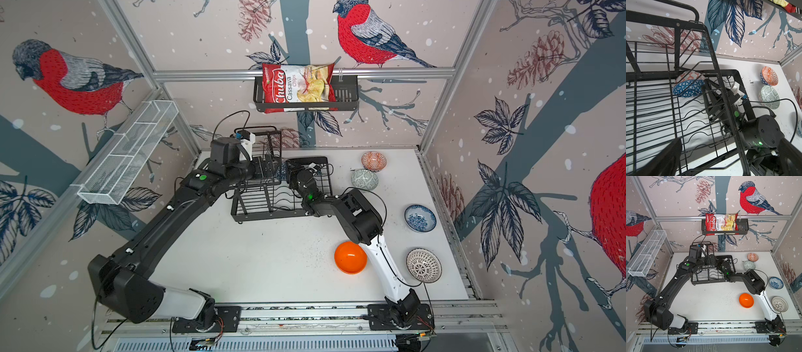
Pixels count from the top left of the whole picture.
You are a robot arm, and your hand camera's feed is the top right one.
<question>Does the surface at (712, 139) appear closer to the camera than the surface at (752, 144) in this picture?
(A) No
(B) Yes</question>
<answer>A</answer>
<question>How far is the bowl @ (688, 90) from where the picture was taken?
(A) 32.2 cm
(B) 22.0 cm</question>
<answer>A</answer>
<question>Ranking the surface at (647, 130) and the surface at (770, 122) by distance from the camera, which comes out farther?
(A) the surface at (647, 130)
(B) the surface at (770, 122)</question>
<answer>A</answer>
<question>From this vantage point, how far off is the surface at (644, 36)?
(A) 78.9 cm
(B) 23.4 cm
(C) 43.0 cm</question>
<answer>C</answer>
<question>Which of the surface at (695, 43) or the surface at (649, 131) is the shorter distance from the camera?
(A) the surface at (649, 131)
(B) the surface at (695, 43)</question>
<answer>A</answer>
